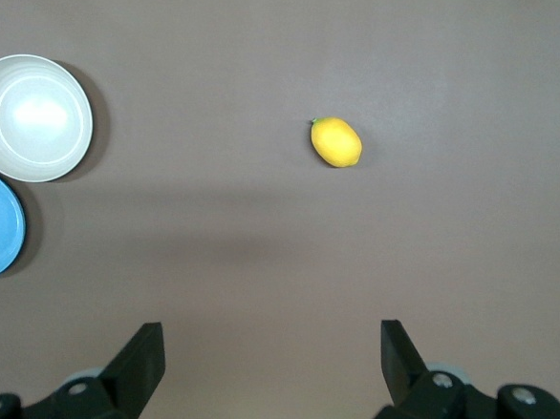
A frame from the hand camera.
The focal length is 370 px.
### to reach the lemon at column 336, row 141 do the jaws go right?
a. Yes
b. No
a. Yes

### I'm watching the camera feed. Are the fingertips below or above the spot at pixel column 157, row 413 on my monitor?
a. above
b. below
a. above

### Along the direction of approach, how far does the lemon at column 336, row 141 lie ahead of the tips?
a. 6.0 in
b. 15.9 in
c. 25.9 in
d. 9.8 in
b. 15.9 in

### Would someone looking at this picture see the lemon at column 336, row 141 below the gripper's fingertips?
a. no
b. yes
a. no

